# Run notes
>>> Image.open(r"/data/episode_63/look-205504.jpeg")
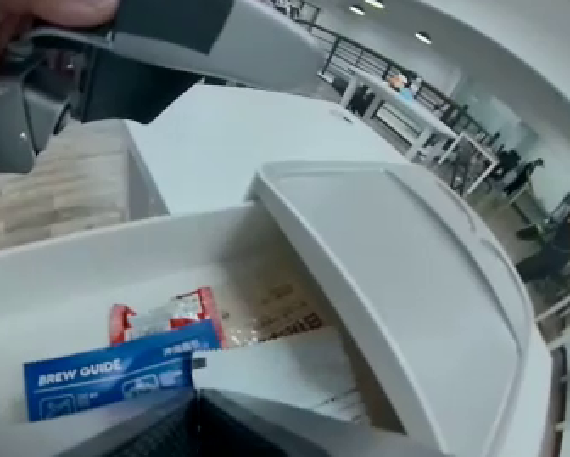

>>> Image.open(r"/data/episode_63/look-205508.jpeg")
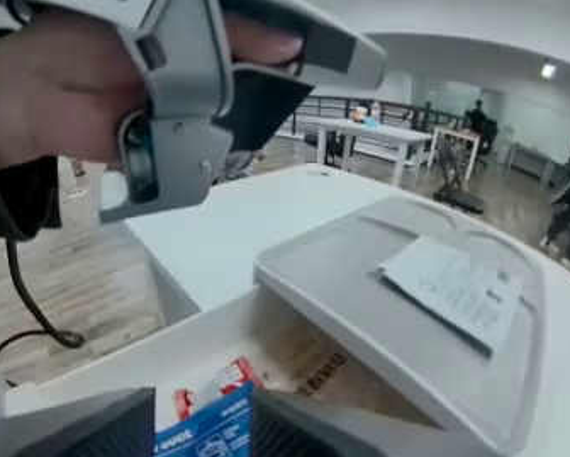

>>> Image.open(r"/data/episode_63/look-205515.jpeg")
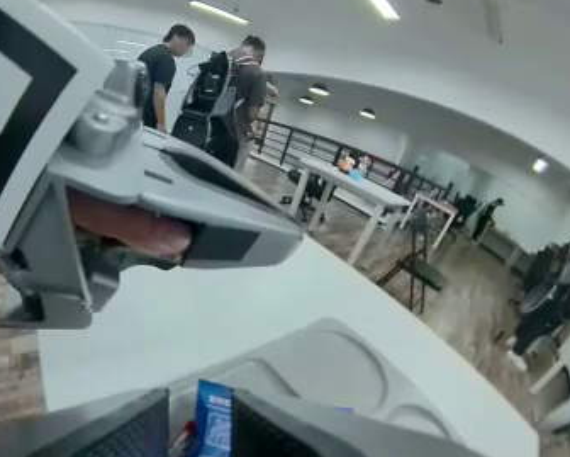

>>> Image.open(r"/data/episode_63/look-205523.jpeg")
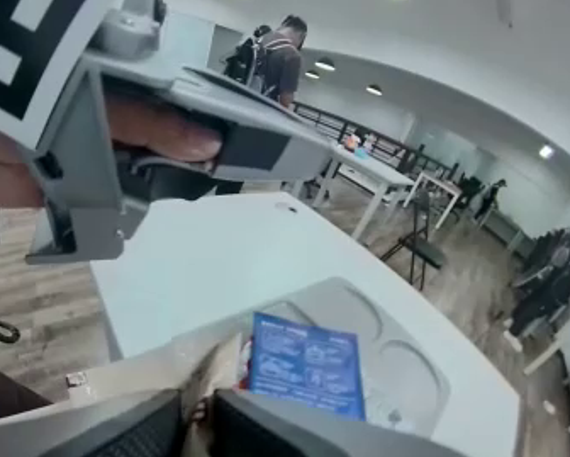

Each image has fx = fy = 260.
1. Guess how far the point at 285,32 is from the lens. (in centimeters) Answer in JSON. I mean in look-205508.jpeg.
{"result_cm": 12.0}
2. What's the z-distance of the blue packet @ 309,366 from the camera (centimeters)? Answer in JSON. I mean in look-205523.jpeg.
{"result_cm": 18.9}
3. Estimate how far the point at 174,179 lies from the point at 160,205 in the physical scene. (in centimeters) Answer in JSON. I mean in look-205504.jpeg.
{"result_cm": 3.6}
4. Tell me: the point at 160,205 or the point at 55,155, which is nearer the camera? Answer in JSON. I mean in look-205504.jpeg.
{"result": "point at 160,205"}
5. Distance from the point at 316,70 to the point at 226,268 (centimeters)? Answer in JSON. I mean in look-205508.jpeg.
{"result_cm": 25.3}
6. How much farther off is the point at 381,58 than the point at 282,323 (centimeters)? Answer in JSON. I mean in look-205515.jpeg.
{"result_cm": 391.4}
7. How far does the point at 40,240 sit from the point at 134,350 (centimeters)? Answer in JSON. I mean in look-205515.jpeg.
{"result_cm": 21.0}
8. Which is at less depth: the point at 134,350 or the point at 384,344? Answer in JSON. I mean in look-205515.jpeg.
{"result": "point at 134,350"}
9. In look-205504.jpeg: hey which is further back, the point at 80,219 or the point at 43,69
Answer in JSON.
{"result": "point at 80,219"}
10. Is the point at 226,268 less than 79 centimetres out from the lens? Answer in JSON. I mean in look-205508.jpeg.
{"result": true}
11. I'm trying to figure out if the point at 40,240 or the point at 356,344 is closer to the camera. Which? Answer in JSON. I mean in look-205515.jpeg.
{"result": "point at 40,240"}
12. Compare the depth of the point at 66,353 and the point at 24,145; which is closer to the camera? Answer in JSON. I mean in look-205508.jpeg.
{"result": "point at 24,145"}
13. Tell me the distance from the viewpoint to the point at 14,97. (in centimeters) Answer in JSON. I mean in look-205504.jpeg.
{"result_cm": 5.7}
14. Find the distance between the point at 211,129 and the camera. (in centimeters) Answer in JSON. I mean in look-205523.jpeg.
{"result_cm": 9.8}
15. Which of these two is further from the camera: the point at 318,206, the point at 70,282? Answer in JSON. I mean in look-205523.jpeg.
{"result": "point at 318,206"}
